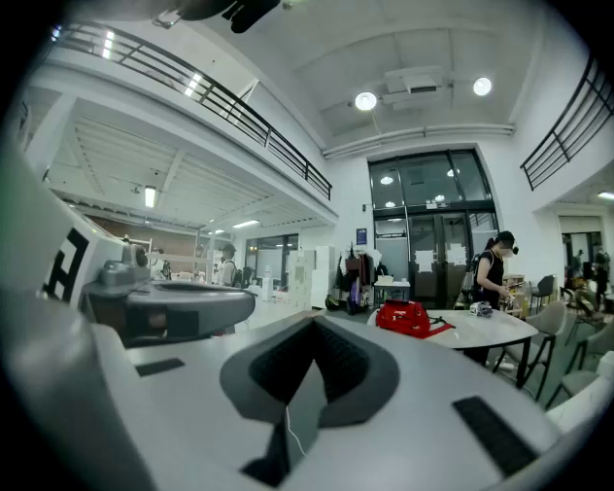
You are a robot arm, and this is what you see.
Judging by eye, the point at column 438, row 231 is two hundred ninety-one centimetres from the camera.
Judging by eye, the point at column 356, row 205 is three hundred ninety-two centimetres from the camera.
Judging by eye, the point at column 209, row 174 is two hundred twenty-four centimetres from the camera.
Judging by eye, the point at column 287, row 222 is four hundred ninety-eight centimetres from the camera.
Judging by eye, the point at column 322, row 301 is three hundred fifty-six centimetres from the camera.
Judging by eye, the point at column 279, row 147 is two hundred sixty-seven centimetres from the camera.
